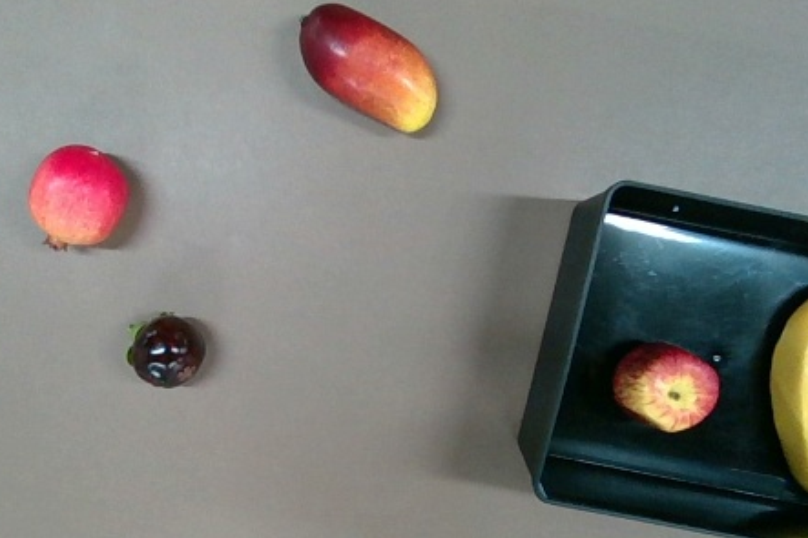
Planning a pinch grasp on the rounder red fruit at (x=77, y=199): how wide is it? Round it.
around 8 cm

Let me know the depth of the rounder red fruit at (x=77, y=199). Round it.
around 54 cm

I'd like the distance from the camera to the small red apple at (x=664, y=385). Round it.
around 55 cm

Please tell me the depth of the box as seen from the camera. Round it.
around 60 cm

